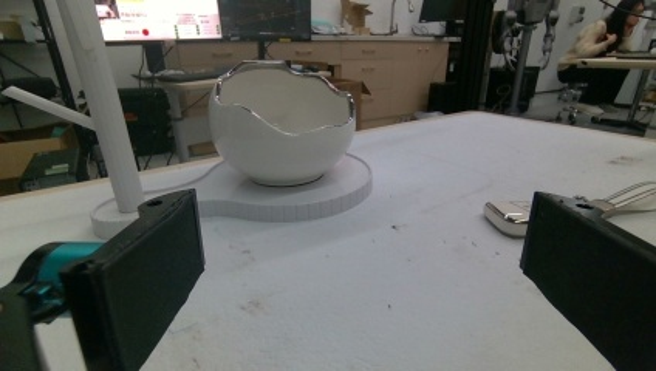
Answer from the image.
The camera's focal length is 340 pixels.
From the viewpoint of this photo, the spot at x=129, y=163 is 25.3 cm away.
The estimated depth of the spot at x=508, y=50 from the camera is 323.3 cm.
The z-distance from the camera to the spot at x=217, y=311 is 18.4 cm.
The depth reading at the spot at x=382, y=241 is 24.8 cm.
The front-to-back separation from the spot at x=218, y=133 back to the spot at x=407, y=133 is 26.3 cm.
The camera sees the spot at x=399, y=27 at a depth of 318.8 cm.
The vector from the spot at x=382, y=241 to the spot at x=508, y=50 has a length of 369.5 cm.
